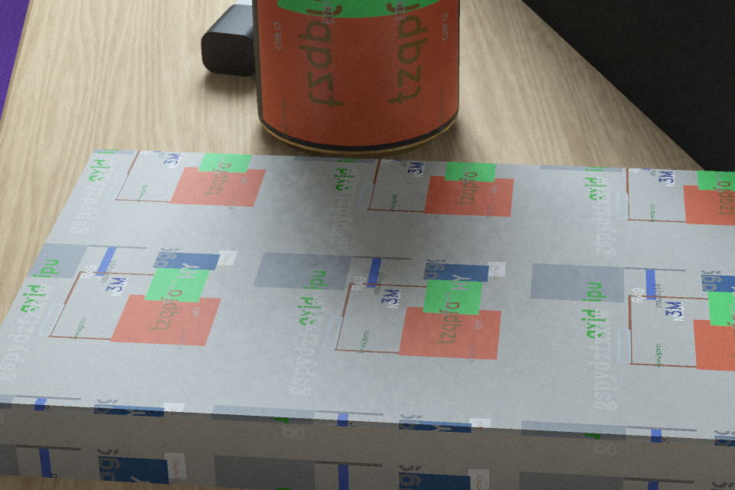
the depth at the point at (96, 439)? Tell me briefly. Answer: Approximately 0.435 meters.
the depth at the point at (651, 109)? Tell me briefly. Answer: About 0.603 meters.
does the point at (191, 130) sit further than 0.9 meters away from the lens
Write 1 for yes and 0 for no. Answer: 0
What's the depth of the point at (432, 472) in this frame? Tell me briefly. Answer: The depth is 0.429 meters.
From where the camera stands, is the point at (510, 160) or the point at (62, 253) closer? Tell me briefly. Answer: the point at (62, 253)
From this vantage point, how far off is the point at (99, 212)? Tell me briefly. Answer: I'd estimate 0.514 meters.
